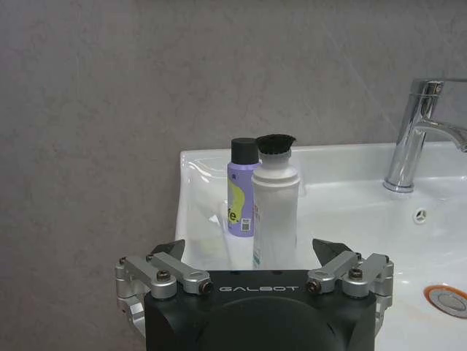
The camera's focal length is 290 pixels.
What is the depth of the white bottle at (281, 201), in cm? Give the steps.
True span ≈ 3.5 cm
Endpoints: (254, 201), (297, 201)
Apparent span = 297 - 254 = 43 px
Distance from the camera = focal length × true span / apparent span = 290 × 3.5 / 43 = 23.6 cm
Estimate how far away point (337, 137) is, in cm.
53.9
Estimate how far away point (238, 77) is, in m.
0.475
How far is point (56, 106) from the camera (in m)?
0.448
